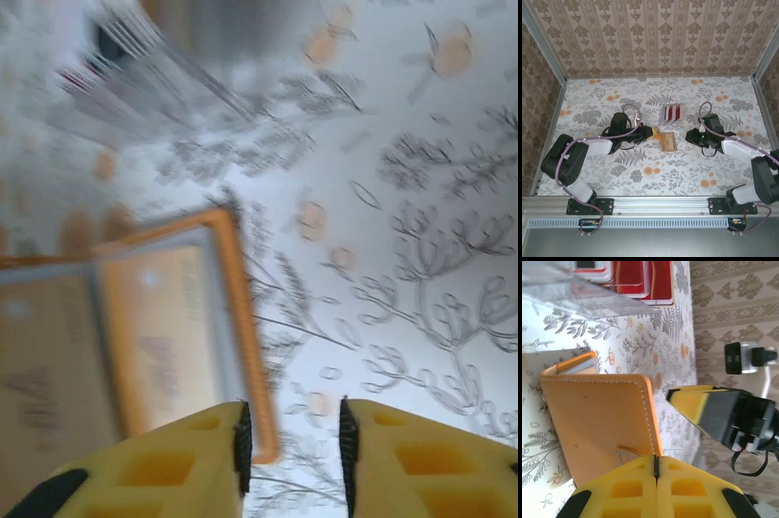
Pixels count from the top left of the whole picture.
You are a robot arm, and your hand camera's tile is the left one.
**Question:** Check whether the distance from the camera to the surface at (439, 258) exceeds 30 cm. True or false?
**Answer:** false

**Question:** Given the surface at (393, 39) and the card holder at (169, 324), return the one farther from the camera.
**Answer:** the card holder at (169, 324)

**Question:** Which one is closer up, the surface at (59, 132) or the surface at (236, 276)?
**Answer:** the surface at (236, 276)

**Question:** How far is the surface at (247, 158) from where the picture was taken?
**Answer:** around 17.0 cm

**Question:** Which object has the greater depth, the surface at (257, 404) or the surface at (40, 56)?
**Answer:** the surface at (40, 56)

